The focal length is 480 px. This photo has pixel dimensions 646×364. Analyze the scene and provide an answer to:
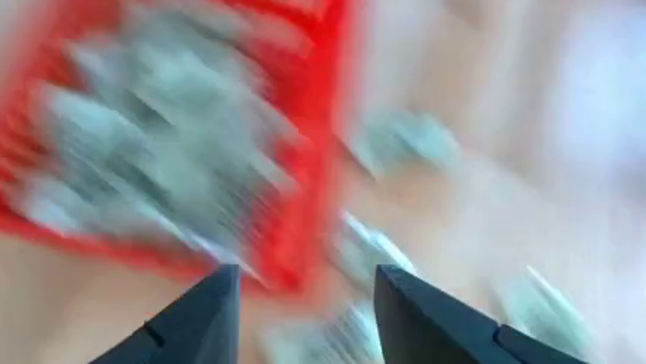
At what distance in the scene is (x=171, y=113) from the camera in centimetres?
19.0

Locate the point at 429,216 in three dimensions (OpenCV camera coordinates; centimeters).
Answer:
(5.0, 1.7, 23.9)

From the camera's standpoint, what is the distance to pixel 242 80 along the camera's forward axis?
196 millimetres

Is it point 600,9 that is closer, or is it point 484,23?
point 484,23

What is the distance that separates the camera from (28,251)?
0.17m

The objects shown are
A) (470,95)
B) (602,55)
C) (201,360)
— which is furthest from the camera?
(602,55)

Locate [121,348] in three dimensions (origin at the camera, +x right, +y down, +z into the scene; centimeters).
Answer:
(-2.8, 2.3, 6.4)

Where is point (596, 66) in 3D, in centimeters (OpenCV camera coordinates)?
(16.9, -7.2, 32.5)

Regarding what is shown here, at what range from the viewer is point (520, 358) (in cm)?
6.8

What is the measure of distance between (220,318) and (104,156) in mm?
118

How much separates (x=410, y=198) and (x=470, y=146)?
0.05 meters

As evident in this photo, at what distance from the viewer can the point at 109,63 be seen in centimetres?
17.7

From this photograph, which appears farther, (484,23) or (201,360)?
(484,23)

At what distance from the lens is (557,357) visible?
70 millimetres

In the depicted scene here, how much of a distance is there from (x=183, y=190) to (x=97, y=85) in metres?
0.05

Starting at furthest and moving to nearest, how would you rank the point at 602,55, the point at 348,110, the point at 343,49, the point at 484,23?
the point at 602,55 > the point at 484,23 > the point at 348,110 > the point at 343,49

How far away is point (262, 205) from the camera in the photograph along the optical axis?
18.9cm

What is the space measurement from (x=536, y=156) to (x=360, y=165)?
0.10 metres

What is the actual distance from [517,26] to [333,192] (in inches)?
7.00

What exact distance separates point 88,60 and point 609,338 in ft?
0.85

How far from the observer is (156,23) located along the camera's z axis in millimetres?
207

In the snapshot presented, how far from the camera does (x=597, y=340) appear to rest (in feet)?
0.78
